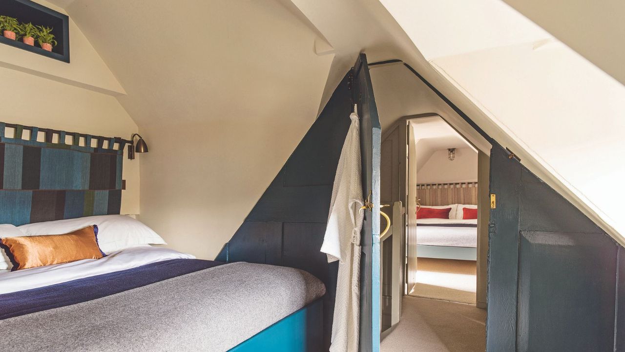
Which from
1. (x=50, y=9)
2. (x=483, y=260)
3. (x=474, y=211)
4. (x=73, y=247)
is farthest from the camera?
(x=474, y=211)

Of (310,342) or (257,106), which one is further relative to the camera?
(257,106)

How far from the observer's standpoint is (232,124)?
2.82 meters

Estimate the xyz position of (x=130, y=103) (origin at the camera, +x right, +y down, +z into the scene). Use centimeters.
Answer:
(-167, -66, 322)

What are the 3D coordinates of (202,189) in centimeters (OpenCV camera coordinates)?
(-94, 12, 299)

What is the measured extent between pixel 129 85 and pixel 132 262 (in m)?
1.66

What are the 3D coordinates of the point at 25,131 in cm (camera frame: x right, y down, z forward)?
(-216, -34, 264)

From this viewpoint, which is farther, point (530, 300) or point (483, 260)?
point (483, 260)

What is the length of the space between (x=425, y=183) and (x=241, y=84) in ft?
18.3

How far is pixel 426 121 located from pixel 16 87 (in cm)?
347

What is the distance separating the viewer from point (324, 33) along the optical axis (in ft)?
6.50

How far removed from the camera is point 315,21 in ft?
6.17

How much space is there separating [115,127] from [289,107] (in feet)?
5.88

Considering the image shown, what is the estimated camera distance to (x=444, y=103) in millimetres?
2648

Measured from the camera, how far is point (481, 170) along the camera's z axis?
3428 millimetres

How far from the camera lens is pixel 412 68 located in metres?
2.49

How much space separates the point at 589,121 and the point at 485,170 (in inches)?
93.5

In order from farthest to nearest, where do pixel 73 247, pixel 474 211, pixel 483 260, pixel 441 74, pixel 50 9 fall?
1. pixel 474 211
2. pixel 483 260
3. pixel 50 9
4. pixel 73 247
5. pixel 441 74

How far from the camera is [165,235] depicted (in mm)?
3217

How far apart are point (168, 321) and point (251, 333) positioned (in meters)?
0.42

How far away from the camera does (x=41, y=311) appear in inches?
51.0

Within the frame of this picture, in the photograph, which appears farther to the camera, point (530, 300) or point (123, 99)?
point (123, 99)

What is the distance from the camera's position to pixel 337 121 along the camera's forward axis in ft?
7.91
